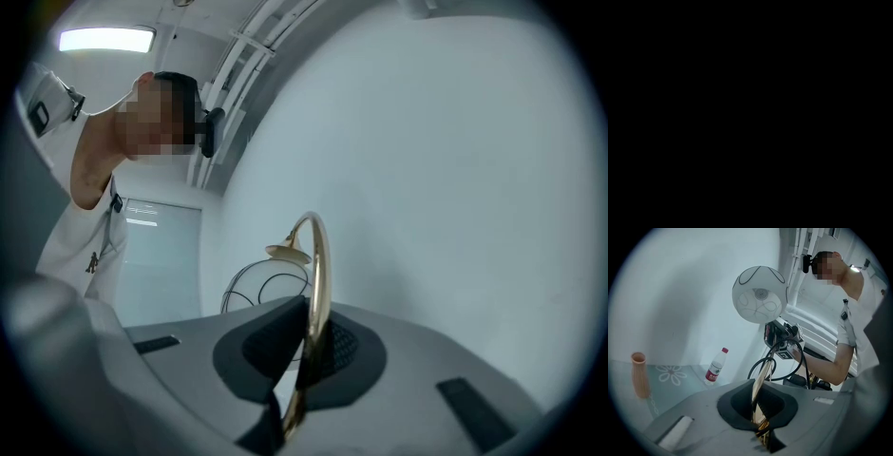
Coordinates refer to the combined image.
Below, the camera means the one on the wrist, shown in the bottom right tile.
For pixel (717, 321) and pixel (732, 345), whose distance to the camera is larger? Return JSON.
Answer: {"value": "pixel (732, 345)"}
Does pixel (706, 329) appear closer to the camera than pixel (798, 380) in this picture? Return JSON.
Answer: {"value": true}
Please estimate how far pixel (732, 345) lies from pixel (800, 296). (Unit: mm) Return JSON.
Answer: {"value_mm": 2246}
How far is pixel (800, 296) from where the picture was taken? (Unit: mm) Return JSON.
Answer: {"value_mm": 1454}
Is pixel (698, 343) less than 160 mm away from where the picture was taken? Return JSON.
Answer: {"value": false}
What's the camera depth reading for pixel (759, 345)? (Unit: mm) Return JSON.
Answer: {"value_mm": 1420}
